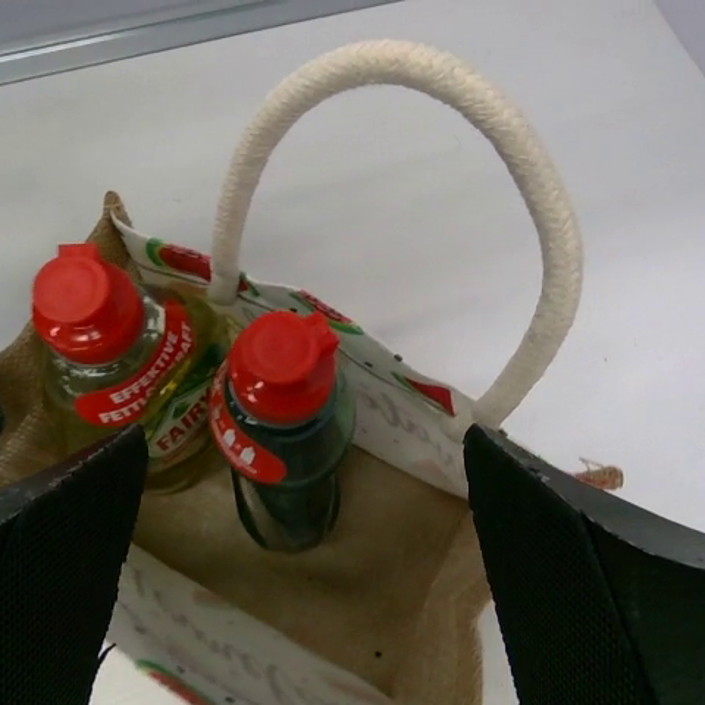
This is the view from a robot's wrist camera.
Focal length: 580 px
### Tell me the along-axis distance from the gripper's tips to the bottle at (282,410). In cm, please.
For the fingertips to be even with the bottle at (282,410), the arm must advance 1.1 cm.

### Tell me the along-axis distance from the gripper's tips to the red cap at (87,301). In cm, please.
For the fingertips to be even with the red cap at (87,301), the arm must advance 2.9 cm.

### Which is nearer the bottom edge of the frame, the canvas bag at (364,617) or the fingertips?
The canvas bag at (364,617) is closer to the bottom edge than the fingertips.

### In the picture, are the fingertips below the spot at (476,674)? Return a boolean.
False.

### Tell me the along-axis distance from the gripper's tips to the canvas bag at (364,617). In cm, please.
For the fingertips to be even with the canvas bag at (364,617), the arm must advance 1.2 cm.

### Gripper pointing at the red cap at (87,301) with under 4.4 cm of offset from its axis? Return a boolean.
False

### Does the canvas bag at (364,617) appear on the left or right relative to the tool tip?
To bring the tool in line with the canvas bag at (364,617), nudge it right.

